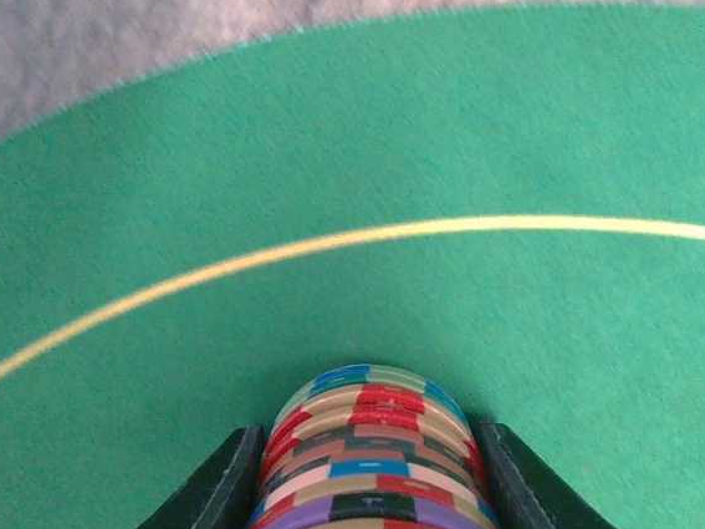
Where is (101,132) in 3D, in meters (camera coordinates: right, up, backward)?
(-0.045, 0.024, -0.090)

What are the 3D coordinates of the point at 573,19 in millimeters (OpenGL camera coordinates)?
(37, 41, -80)

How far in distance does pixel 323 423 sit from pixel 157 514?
1.00 inches

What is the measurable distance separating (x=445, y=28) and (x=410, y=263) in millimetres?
40

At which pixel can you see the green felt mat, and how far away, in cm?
[490,136], 8.4 cm

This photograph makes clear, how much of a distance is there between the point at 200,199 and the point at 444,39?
0.051 metres

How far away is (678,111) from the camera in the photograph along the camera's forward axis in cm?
8.1

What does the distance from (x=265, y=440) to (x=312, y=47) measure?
0.074 m

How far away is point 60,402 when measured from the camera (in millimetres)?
100

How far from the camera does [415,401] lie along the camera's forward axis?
0.259ft

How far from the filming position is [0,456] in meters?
0.103

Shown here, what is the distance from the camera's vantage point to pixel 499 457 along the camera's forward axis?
3.03 inches

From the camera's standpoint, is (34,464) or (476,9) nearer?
(476,9)

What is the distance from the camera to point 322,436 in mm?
73

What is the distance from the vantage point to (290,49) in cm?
8.5

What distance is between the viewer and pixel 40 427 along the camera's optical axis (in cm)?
10.1

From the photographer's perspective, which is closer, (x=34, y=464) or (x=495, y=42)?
(x=495, y=42)
